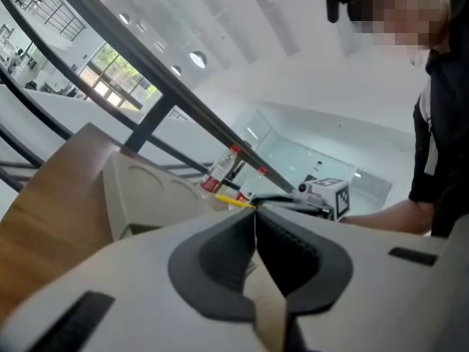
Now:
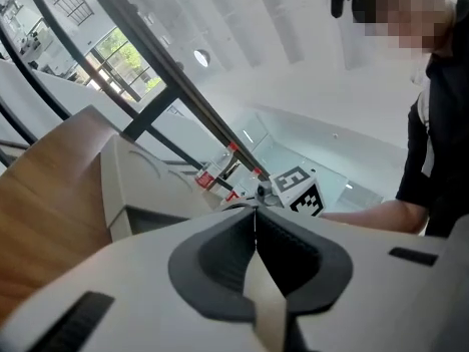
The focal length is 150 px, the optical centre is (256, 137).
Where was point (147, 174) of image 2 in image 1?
[150, 188]
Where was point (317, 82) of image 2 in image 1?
[316, 73]
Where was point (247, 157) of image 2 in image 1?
[251, 157]
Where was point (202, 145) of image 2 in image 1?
[207, 147]
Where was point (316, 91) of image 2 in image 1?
[316, 82]
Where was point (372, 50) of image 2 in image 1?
[369, 35]
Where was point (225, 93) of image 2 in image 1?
[225, 92]
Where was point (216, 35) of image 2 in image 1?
[210, 35]
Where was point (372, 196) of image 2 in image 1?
[381, 182]
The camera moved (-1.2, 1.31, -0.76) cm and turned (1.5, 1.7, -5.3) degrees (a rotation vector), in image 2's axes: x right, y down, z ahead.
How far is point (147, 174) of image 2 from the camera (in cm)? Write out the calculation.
In image 1: (150, 188)
Lens distortion: too large to triangulate
Estimated depth ≈ 23.4 cm
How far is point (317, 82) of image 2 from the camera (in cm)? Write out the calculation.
In image 1: (316, 73)
Lens distortion: too large to triangulate
Estimated depth ≈ 272.7 cm
